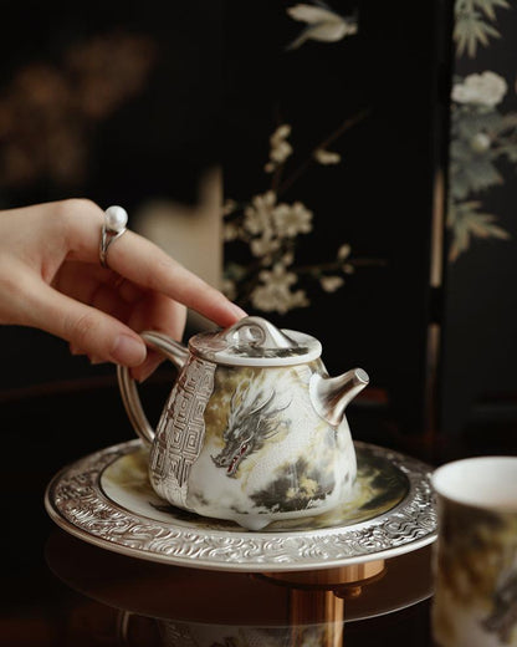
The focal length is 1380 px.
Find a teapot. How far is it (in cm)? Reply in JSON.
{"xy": [249, 426], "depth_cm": 61.0}
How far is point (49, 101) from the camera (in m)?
1.038
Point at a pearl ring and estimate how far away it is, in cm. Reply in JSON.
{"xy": [111, 230], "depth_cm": 72.9}
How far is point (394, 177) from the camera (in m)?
0.914
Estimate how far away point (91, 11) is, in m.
1.026
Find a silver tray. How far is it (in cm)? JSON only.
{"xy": [216, 544], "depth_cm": 59.0}
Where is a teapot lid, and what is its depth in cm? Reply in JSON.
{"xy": [255, 345], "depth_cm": 63.0}
